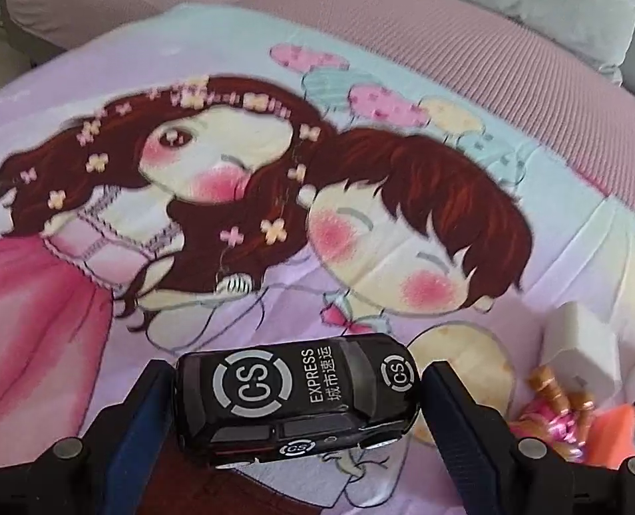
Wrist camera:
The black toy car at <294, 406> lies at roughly 92mm from the camera.
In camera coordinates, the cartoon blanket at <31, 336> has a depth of 142mm.
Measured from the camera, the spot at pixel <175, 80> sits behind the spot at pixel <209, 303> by 89mm.
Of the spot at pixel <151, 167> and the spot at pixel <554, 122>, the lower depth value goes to the spot at pixel <151, 167>.
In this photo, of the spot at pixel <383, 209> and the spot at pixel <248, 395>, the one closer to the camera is the spot at pixel <248, 395>.
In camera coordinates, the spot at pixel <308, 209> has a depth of 214mm.
